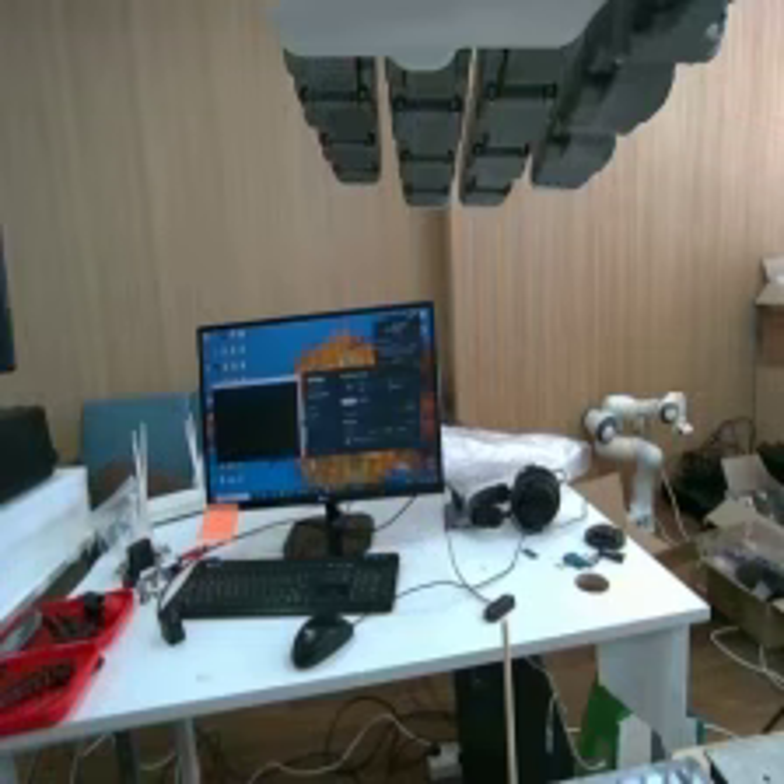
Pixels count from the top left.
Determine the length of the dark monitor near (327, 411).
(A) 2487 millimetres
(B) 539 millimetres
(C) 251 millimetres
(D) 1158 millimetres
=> (B) 539 millimetres
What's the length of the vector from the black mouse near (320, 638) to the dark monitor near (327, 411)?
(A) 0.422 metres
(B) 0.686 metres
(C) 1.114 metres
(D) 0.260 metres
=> (A) 0.422 metres
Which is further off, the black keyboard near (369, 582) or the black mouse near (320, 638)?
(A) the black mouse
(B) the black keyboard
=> (B) the black keyboard
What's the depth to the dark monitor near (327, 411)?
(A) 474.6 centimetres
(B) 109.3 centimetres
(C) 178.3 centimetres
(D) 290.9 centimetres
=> (B) 109.3 centimetres
